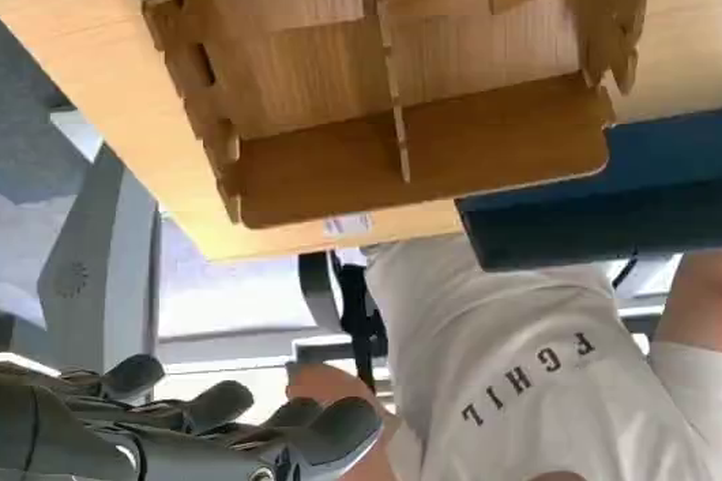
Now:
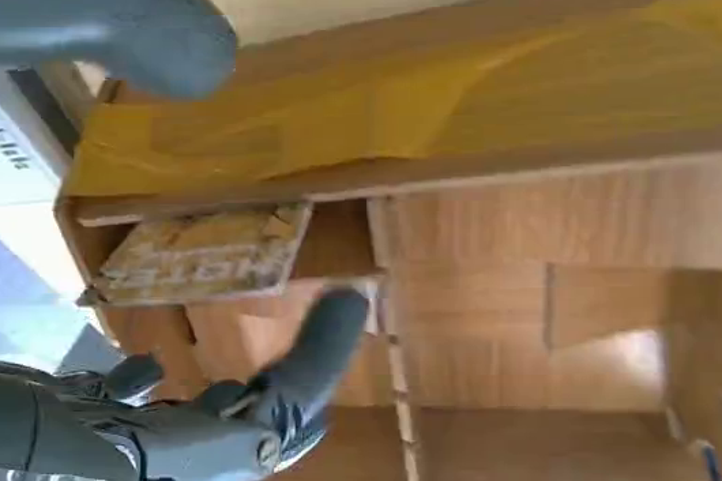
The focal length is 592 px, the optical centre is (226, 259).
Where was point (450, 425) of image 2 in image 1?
[425, 113]
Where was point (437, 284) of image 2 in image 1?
out of view
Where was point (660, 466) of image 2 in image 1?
[578, 108]
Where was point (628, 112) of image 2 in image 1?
out of view
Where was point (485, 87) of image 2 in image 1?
out of view
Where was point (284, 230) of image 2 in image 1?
out of view
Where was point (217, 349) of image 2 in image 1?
[232, 85]
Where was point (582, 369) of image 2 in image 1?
[518, 43]
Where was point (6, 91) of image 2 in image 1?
out of view
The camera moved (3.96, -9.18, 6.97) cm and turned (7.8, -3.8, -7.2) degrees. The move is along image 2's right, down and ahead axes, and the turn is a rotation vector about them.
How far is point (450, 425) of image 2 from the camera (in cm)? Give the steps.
Same point in image 1: (425, 113)
Lens distortion: small
With the camera's turn undone = (425, 113) rotated by (-7.8, 3.8, 7.2) degrees = (477, 222)
Shift in y = 222 − 425 = -203 px
Pixels from centre = 222 − 259 = -37 px
Depth = (focal length × move down − pixels from centre × move ahead) / shift = (592 × (-9.18) − (-37) × 6.97) / (-203) = (-5434.56 − (-257.89)) / (-203) = -5176.67 / (-203) = 25.5 cm
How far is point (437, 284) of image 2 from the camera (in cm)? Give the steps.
Same point in image 1: out of view, so can't triangulate
Depth by eye ≈ 20.5 cm
